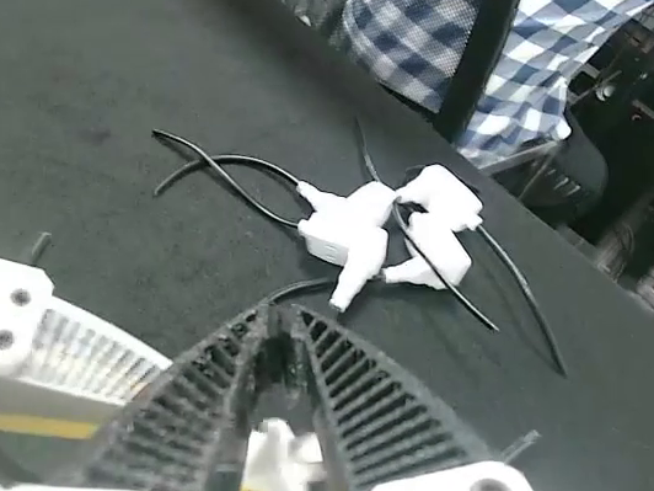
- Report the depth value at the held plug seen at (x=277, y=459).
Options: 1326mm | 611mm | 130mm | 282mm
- 130mm
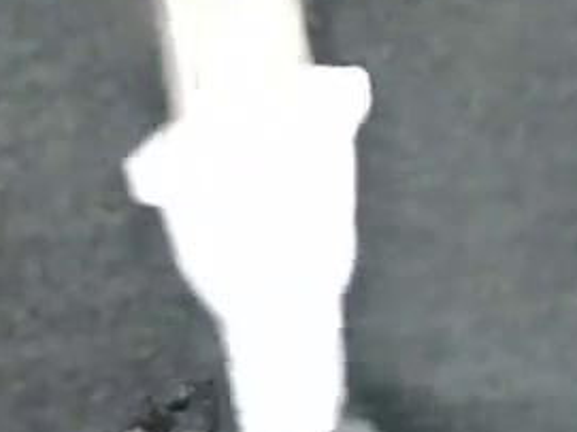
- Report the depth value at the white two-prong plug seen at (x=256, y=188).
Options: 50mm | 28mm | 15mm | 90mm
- 90mm
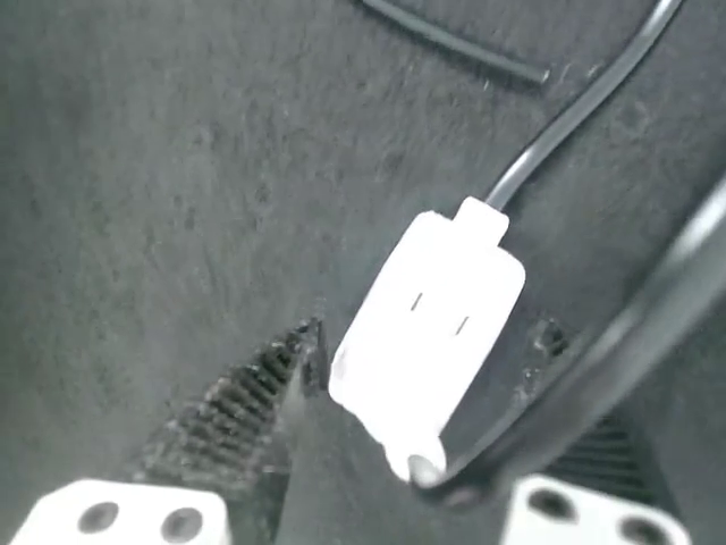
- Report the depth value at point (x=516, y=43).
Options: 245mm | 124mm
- 124mm
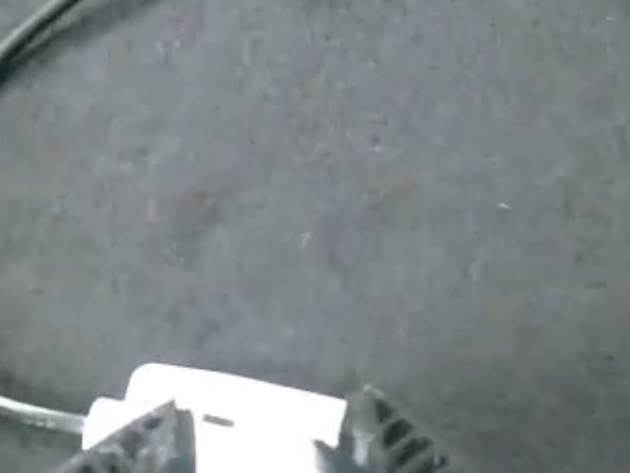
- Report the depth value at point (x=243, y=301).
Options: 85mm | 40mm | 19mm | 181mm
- 181mm
